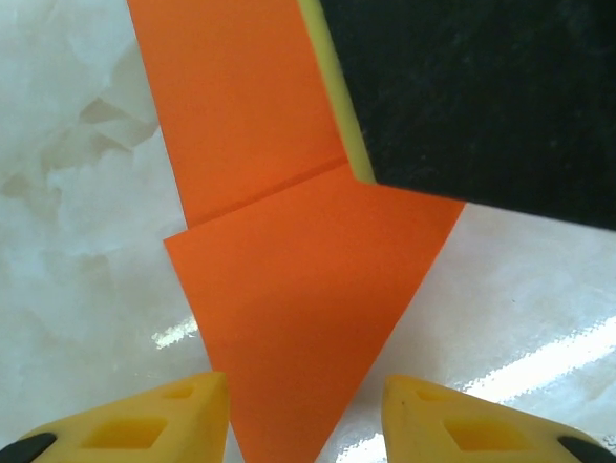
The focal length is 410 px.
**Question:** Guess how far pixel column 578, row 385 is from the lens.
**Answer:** 112mm

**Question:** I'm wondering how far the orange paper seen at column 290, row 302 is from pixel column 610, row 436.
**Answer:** 95mm

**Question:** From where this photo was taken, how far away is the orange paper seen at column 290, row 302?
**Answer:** 120mm

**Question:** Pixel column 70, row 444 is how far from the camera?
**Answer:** 60mm

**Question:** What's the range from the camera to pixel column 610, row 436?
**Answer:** 111mm

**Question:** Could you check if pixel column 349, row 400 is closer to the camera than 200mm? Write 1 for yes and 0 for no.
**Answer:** 1

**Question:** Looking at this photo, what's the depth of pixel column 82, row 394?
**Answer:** 128mm

